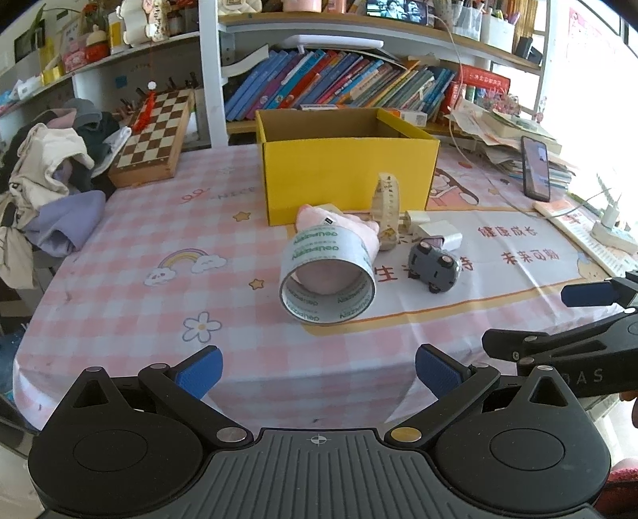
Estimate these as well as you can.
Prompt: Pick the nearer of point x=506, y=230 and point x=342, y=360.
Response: Point x=342, y=360

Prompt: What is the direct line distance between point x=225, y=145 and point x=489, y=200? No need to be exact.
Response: Approx. 0.59 meters

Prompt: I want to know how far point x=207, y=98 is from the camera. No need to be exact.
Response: Approx. 0.55 meters

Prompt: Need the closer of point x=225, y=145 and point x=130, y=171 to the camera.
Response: Point x=130, y=171

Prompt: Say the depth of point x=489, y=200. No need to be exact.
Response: Approx. 0.49 meters

